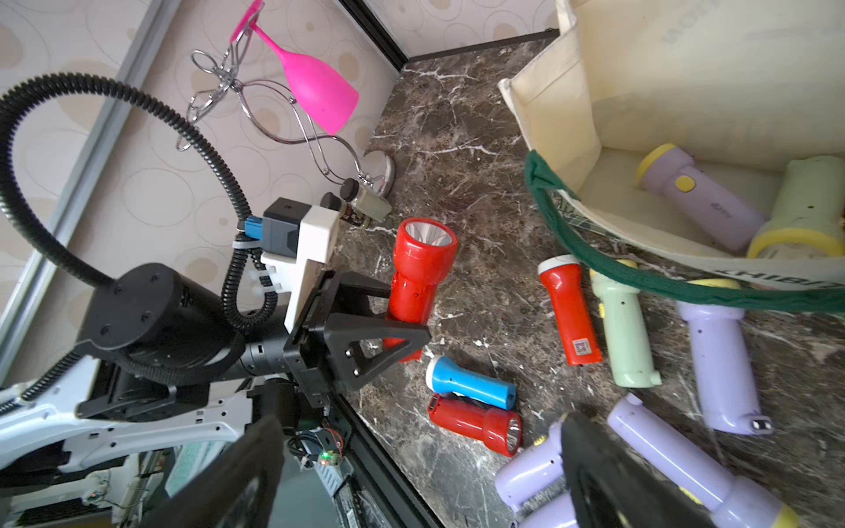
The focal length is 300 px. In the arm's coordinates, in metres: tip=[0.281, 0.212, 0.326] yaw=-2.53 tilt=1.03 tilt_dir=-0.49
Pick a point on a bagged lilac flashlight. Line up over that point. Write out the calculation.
Bagged lilac flashlight: pixel (700, 201)
Going straight down, the gripper lands at: (594, 409)
Error right in the image: about 0.135 m
Error up in the image: about 0.177 m
Image right, in the arm's axes = (cos(yaw), sin(yaw)) = (cos(-2.53), sin(-2.53)) = (-0.819, -0.574)
Image up, in the arm's axes = (-sin(yaw), cos(yaw)) = (0.574, -0.819)
Move = error right * image right + error up * image up = 0.135 * (-0.819, -0.574) + 0.177 * (0.574, -0.819) = (-0.009, -0.222) m
Goal = tip + move = (0.281, 0.212) + (-0.009, -0.222) = (0.272, -0.010) m
Length of the move = sqrt((-0.009)^2 + (-0.222)^2) = 0.222 m
Lined up already (within 0.02 m)? 0.222 >= 0.02, so no
